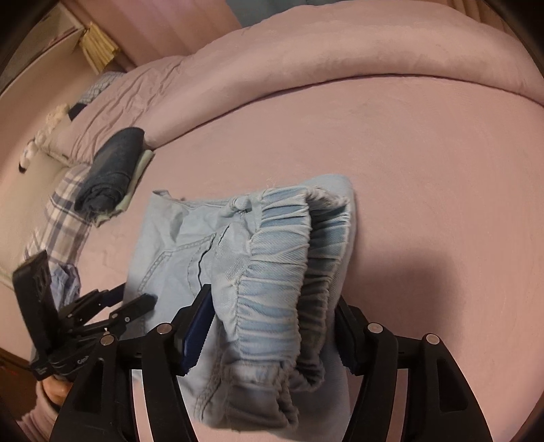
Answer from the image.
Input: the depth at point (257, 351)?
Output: Around 0.076 m
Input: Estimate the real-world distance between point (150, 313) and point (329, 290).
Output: Around 0.185 m
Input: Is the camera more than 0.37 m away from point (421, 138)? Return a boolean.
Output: False
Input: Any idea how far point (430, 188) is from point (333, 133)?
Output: Around 0.125 m
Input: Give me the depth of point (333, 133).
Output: Around 0.210 m
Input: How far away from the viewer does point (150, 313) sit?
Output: Around 0.183 m
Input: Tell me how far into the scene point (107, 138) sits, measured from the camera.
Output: Around 0.567 m
